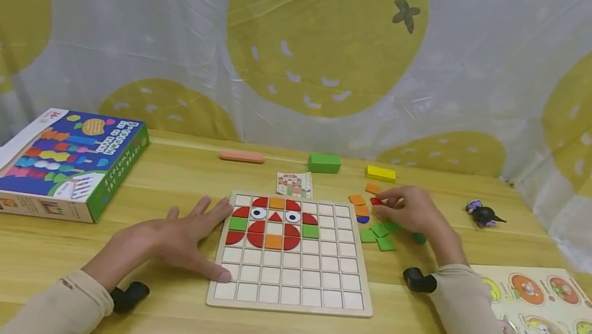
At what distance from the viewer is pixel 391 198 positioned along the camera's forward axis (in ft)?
2.084

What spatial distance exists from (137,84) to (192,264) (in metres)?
0.401

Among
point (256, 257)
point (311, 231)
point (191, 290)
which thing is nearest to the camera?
point (191, 290)

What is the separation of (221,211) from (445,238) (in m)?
0.342

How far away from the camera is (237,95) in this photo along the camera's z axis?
640mm

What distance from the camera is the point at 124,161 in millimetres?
568

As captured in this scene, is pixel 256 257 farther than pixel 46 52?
No

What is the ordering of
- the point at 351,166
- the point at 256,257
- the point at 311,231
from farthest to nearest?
the point at 351,166, the point at 311,231, the point at 256,257

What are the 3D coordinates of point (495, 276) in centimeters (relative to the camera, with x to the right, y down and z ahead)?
(32.2, 19.5, 54.6)

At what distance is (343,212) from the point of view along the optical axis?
599 mm

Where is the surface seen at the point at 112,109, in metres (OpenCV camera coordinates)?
(-0.364, -0.127, 0.665)

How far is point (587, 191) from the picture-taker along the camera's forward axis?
60.0cm

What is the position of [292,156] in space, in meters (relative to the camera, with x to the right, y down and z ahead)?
(-0.006, -0.024, 0.705)

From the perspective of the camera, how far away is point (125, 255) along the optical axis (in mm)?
367

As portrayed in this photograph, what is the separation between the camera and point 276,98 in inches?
25.11

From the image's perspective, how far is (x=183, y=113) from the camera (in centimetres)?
66.7

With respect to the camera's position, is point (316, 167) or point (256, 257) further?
point (316, 167)

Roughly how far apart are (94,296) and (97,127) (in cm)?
36.7

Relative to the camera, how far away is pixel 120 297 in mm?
412

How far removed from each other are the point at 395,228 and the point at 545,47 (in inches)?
16.29

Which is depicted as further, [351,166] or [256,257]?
[351,166]

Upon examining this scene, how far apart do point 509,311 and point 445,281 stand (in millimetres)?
153

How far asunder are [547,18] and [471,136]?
0.249m
